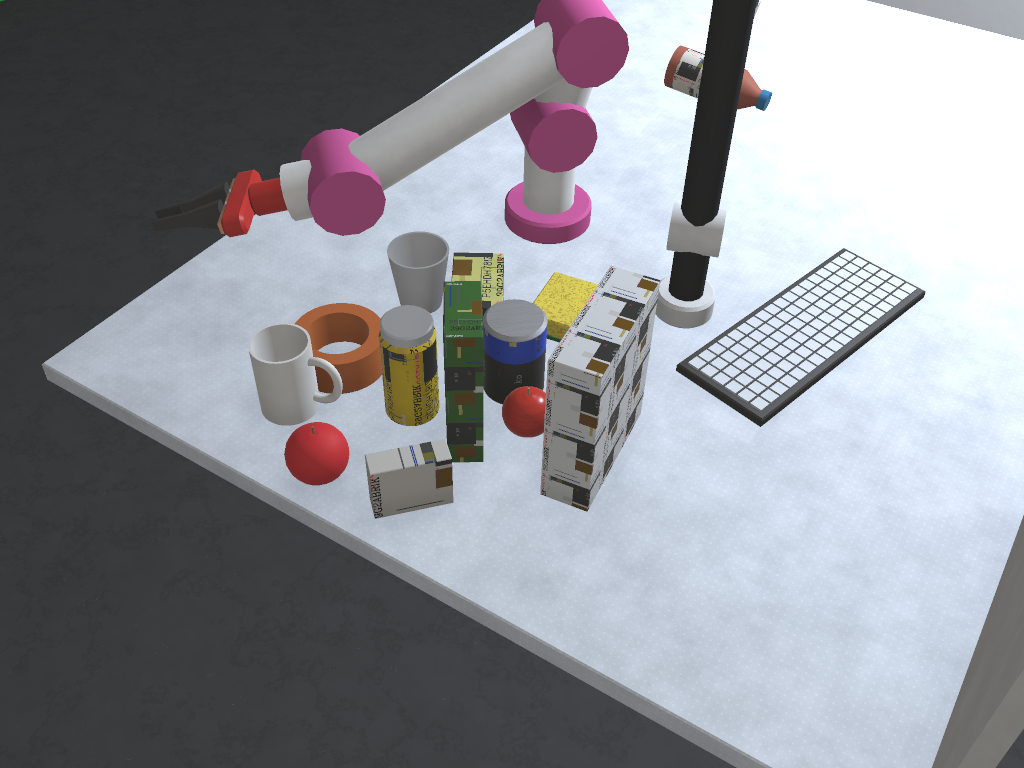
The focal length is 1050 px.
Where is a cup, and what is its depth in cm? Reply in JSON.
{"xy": [419, 279], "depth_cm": 132.0}
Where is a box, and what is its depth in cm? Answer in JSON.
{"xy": [463, 369], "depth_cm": 108.9}
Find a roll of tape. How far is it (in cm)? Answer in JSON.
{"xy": [345, 329], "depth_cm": 131.8}
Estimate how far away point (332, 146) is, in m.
1.322
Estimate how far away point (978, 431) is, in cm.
123.9
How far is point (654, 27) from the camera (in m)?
1.986
